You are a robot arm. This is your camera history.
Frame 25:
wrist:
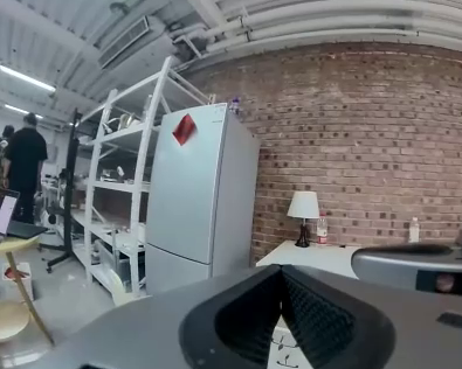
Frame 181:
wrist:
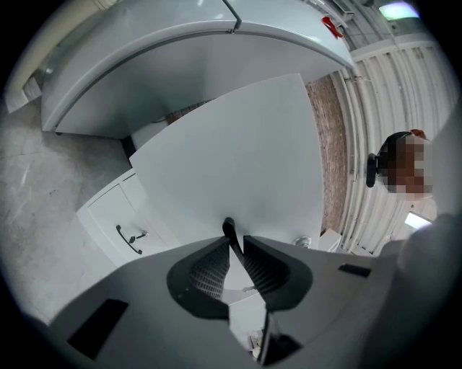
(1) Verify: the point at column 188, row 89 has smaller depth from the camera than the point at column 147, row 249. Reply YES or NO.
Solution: NO
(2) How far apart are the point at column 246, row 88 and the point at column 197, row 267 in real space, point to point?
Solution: approx. 12.5cm
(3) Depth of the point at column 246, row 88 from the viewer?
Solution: approx. 6.3cm
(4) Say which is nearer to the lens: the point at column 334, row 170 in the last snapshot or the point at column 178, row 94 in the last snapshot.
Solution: the point at column 178, row 94 in the last snapshot
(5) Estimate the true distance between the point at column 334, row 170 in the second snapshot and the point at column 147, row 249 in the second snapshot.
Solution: approx. 194.2cm
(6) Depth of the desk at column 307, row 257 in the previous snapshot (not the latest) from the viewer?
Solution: approx. 81.9cm
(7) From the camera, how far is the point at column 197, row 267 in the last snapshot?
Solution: approx. 5.6cm
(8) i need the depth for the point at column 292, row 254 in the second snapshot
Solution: approx. 6.1cm
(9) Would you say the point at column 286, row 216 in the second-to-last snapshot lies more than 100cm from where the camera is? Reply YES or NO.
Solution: YES
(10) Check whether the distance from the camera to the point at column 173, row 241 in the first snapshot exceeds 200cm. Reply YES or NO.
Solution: NO
